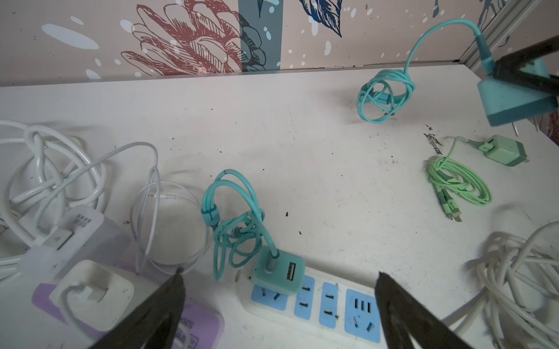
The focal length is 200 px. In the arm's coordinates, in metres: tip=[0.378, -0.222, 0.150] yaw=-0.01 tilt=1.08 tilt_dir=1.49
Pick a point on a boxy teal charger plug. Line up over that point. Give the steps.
Boxy teal charger plug: pixel (278, 275)
Where the gripper would land: (263, 297)
Offset right in the picture ≈ 0.009 m
Offset up in the picture ≈ 0.012 m
Picture right, in the arm's axes = (cos(yaw), sin(yaw)) = (cos(-0.01), sin(-0.01)) = (1.000, -0.010)
Picture up, in the arm's axes = (-sin(yaw), cos(yaw)) = (0.010, 1.000)
Move = offset right × picture right + offset up × picture up = 0.009 × (1.000, -0.010) + 0.012 × (0.010, 1.000) = (0.009, 0.012) m
Goal = tip + move = (0.378, -0.222) + (0.009, 0.012) = (0.387, -0.210) m
Distance to move = √(0.009² + 0.012²) = 0.015 m
Lined up before moving (within 0.02 m)? 0.015 < 0.02, so yes
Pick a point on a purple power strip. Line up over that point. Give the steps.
Purple power strip: pixel (204, 322)
Where the gripper would land: (263, 297)
Offset right in the picture ≈ -0.050 m
Offset up in the picture ≈ -0.017 m
Picture right, in the arm's axes = (cos(yaw), sin(yaw)) = (cos(-0.01), sin(-0.01)) = (1.000, -0.010)
Picture up, in the arm's axes = (-sin(yaw), cos(yaw)) = (0.010, 1.000)
Move = offset right × picture right + offset up × picture up = -0.050 × (1.000, -0.010) + (-0.017) × (0.010, 1.000) = (-0.050, -0.017) m
Goal = tip + move = (0.378, -0.222) + (-0.050, -0.017) = (0.328, -0.239) m
Distance to move = √((-0.050)² + (-0.017)²) = 0.053 m
Lined up before moving (within 0.02 m)? 0.053 ≥ 0.02, so no
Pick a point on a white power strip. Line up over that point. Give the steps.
White power strip: pixel (340, 311)
Where the gripper would land: (263, 297)
Offset right in the picture ≈ 0.074 m
Offset up in the picture ≈ -0.010 m
Picture right, in the arm's axes = (cos(yaw), sin(yaw)) = (cos(-0.01), sin(-0.01)) = (1.000, -0.010)
Picture up, in the arm's axes = (-sin(yaw), cos(yaw)) = (0.010, 1.000)
Move = offset right × picture right + offset up × picture up = 0.074 × (1.000, -0.010) + (-0.010) × (0.010, 1.000) = (0.074, -0.011) m
Goal = tip + move = (0.378, -0.222) + (0.074, -0.011) = (0.452, -0.233) m
Distance to move = √(0.074² + (-0.011)²) = 0.075 m
Lined up before moving (within 0.02 m)? 0.075 ≥ 0.02, so no
